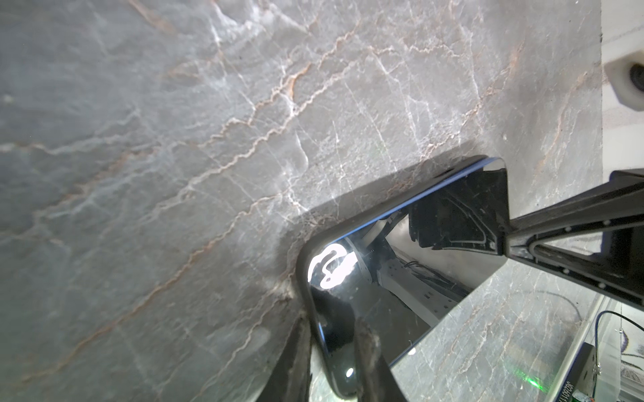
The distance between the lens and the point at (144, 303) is 7.0 cm.
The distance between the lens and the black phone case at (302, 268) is 9.2 cm.
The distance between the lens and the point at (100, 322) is 6.5 cm.
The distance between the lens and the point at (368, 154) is 11.1 cm.
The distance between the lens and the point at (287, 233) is 9.2 cm.
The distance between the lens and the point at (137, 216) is 6.8 cm.
